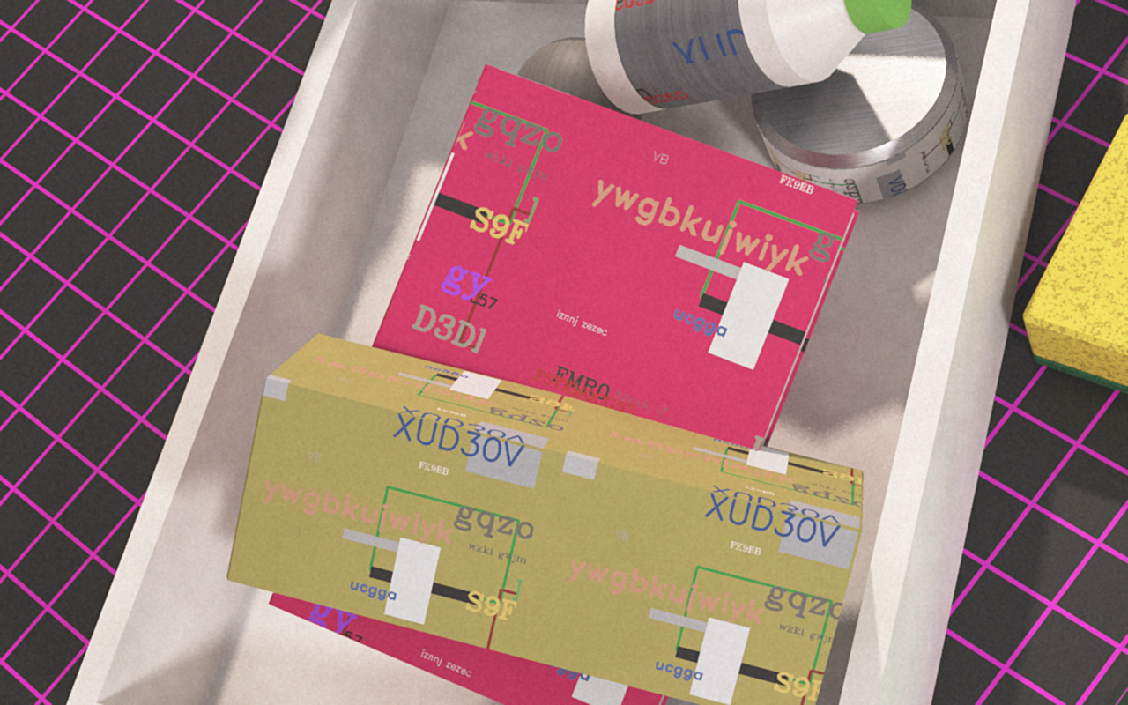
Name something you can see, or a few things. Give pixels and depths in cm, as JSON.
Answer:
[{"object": "can", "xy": [871, 115], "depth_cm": 87.0}]

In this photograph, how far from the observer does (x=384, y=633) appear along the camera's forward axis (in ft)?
2.566

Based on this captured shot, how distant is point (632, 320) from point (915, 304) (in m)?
0.142

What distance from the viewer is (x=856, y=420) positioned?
2.777 feet

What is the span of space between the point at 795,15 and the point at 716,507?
221mm

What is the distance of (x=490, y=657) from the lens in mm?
775

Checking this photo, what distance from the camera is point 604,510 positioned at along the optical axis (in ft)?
2.346

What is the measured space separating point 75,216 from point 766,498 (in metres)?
0.449

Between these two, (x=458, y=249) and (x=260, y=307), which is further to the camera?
(x=260, y=307)

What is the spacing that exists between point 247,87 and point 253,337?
195mm

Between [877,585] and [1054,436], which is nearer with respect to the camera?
[877,585]

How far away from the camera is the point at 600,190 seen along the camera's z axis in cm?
78.6

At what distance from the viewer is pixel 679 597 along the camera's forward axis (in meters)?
0.718

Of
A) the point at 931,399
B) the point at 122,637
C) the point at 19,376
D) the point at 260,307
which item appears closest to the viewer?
the point at 931,399

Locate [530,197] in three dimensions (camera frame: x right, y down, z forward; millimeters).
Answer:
(-12, -56, 790)

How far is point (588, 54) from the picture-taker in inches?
34.90

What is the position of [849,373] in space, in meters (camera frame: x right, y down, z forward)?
(0.113, 0.008, 0.857)

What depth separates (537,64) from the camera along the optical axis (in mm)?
911
